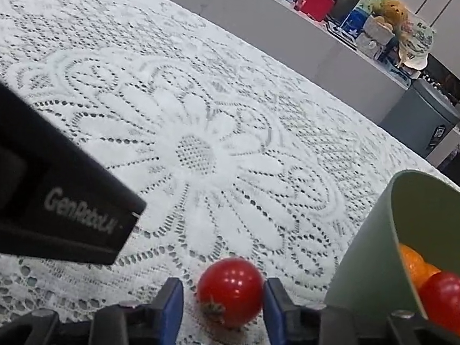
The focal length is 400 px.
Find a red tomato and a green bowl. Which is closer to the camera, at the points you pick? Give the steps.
Red tomato: pixel (230, 287), depth ≈ 14.5 cm
Green bowl: pixel (419, 210), depth ≈ 21.1 cm
Depths: 14.5 < 21.1
Closer to the camera: red tomato
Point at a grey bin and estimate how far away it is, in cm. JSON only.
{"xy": [422, 116], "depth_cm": 141.5}
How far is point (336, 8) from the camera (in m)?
1.695
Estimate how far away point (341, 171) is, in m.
0.349
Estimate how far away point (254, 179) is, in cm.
26.6
